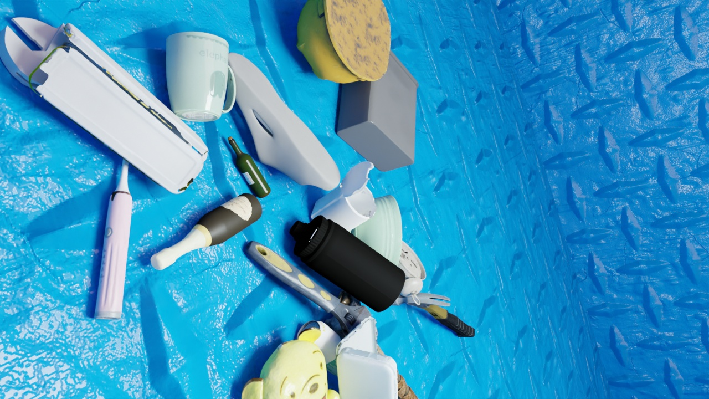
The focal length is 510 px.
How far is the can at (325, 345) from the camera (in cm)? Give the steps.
Edge pixels: (297, 332), (337, 373)
Actual span ≈ 9.2 cm
Span in pixels = √((337 − 297)² + (373 − 332)²) = 57 px
Distance = focal length × actual span / span in pixels = 510 × 9.2 / 57 = 82.3 cm
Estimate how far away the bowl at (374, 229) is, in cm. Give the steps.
Edge pixels: (351, 230), (398, 265)
Actual span ≈ 11.0 cm
Span in pixels = √((398 − 351)² + (265 − 230)²) = 59 px
Distance = focal length × actual span / span in pixels = 510 × 11.0 / 59 = 95.1 cm
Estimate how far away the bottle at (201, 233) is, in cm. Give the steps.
Edge pixels: (152, 266), (258, 200)
Actual span ≈ 16.5 cm
Span in pixels = √((258 − 152)² + (266 − 200)²) = 125 px
Distance = focal length × actual span / span in pixels = 510 × 16.5 / 125 = 67.3 cm
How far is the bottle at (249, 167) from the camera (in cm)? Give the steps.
Edge pixels: (228, 137), (264, 197)
Actual span ≈ 10.8 cm
Span in pixels = √((264 − 228)² + (197 − 137)²) = 70 px
Distance = focal length × actual span / span in pixels = 510 × 10.8 / 70 = 78.7 cm
